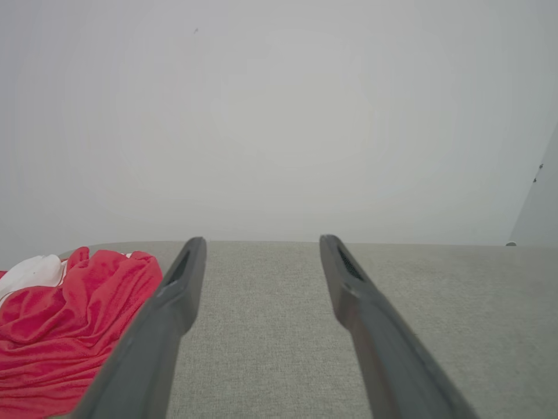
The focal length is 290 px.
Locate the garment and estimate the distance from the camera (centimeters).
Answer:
[45,338], 23.2 centimeters

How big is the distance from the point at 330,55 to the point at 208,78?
222 millimetres

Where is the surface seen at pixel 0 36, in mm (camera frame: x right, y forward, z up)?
(-467, 425, 291)

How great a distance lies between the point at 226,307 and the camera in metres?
0.321

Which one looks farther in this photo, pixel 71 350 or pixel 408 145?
pixel 408 145

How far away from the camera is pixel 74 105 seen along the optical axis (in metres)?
0.481

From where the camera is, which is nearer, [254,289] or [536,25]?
[254,289]

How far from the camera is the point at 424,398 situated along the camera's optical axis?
53 mm

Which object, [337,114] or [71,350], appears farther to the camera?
[337,114]

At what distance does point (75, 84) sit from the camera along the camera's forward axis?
467 millimetres

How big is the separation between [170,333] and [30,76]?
2.029 feet

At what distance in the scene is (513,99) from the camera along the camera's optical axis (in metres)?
0.610

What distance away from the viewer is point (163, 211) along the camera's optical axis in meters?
0.579

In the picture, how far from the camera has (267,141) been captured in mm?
552

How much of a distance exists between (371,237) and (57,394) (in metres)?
0.615

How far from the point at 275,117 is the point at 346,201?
23.8cm

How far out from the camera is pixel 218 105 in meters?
0.511

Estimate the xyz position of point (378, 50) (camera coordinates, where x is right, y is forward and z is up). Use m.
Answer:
(0.182, 0.522, 0.293)
